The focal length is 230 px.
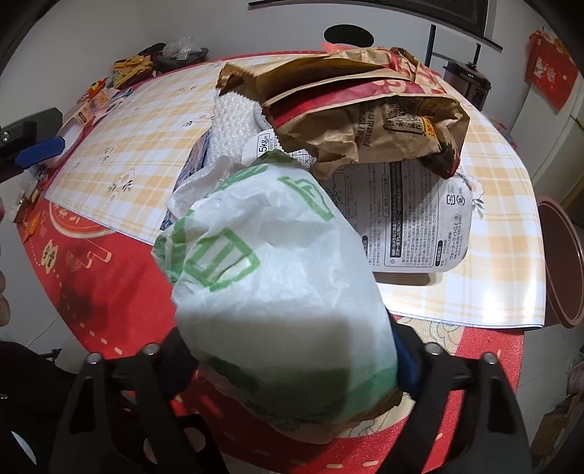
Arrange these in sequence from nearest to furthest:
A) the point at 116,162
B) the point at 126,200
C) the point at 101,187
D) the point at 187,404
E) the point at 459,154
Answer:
the point at 459,154
the point at 187,404
the point at 126,200
the point at 101,187
the point at 116,162

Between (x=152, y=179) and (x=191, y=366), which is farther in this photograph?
(x=152, y=179)

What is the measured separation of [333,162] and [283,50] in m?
1.477

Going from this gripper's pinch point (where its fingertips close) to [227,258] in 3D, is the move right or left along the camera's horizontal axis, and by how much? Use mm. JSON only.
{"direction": "left", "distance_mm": 22}

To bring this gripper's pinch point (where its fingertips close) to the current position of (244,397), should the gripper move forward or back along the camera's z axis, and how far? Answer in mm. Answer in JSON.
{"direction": "back", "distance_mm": 56}

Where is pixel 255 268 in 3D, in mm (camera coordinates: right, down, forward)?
(-11, 8, 70)

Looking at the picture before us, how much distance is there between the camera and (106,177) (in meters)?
0.299

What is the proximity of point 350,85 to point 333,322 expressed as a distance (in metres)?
0.089

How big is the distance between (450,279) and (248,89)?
0.672ft

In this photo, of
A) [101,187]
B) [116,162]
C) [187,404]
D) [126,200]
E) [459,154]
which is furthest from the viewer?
[116,162]

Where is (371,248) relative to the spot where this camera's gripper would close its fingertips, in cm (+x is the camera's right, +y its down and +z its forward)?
(5.7, -3.3, 2.4)

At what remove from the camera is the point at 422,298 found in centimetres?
15.9

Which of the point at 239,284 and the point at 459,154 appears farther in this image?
the point at 459,154

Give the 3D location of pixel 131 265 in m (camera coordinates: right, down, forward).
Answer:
(-0.178, 0.026, 0.205)

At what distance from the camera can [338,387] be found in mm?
66

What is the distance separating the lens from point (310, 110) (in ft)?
0.246

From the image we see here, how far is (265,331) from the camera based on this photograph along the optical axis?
6.5cm

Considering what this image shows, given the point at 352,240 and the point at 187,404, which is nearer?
the point at 352,240

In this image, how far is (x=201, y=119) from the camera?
12.74 inches

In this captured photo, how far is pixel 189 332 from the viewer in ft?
0.227

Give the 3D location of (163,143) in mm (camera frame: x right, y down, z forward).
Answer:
(-214, -167, 307)

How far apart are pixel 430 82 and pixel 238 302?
0.152 metres

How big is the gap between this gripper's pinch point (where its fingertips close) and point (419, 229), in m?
0.100

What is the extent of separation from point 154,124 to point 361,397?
51.8 centimetres

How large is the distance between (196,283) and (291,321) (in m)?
0.034

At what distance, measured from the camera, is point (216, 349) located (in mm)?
68

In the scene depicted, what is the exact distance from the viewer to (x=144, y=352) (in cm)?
6.7
